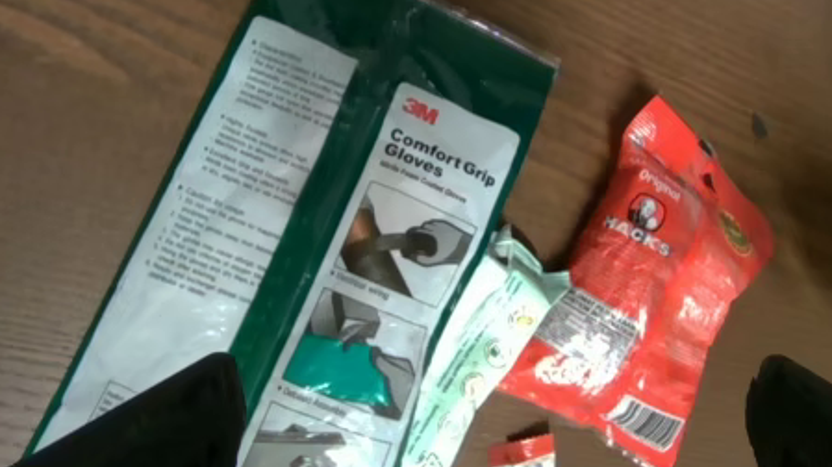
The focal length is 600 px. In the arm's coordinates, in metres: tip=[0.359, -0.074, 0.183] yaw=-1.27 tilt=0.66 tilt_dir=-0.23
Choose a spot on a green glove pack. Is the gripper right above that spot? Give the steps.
Green glove pack: pixel (312, 239)
Where the gripper would land: (340, 296)
Offset right in the image ≈ -0.012 m
Offset up in the image ≈ 0.023 m
Image right, in the arm's axes = (cos(yaw), sin(yaw)) = (cos(-1.27), sin(-1.27)) = (0.296, -0.955)
Image up, in the arm's axes = (-sin(yaw), cos(yaw)) = (0.955, 0.296)
Move = offset right × image right + offset up × image up = -0.012 × (0.296, -0.955) + 0.023 × (0.955, 0.296) = (0.018, 0.018) m
Goal = tip + move = (0.359, -0.074) + (0.018, 0.018) = (0.377, -0.056) m
Distance to move = √(0.018² + 0.018²) = 0.025 m
Lined up (within 0.02 m)? 0.025 ≥ 0.02, so no
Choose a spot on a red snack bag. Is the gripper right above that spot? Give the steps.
Red snack bag: pixel (675, 243)
Where the gripper would land: (340, 296)
Offset right in the image ≈ 0.154 m
Offset up in the image ≈ 0.023 m
Image right, in the arm's axes = (cos(yaw), sin(yaw)) = (cos(-1.27), sin(-1.27)) = (0.296, -0.955)
Image up, in the arm's axes = (-sin(yaw), cos(yaw)) = (0.955, 0.296)
Move = offset right × image right + offset up × image up = 0.154 × (0.296, -0.955) + 0.023 × (0.955, 0.296) = (0.068, -0.140) m
Goal = tip + move = (0.359, -0.074) + (0.068, -0.140) = (0.427, -0.214) m
Distance to move = √(0.068² + (-0.140)²) = 0.156 m
Lined up (within 0.02 m)? 0.156 ≥ 0.02, so no
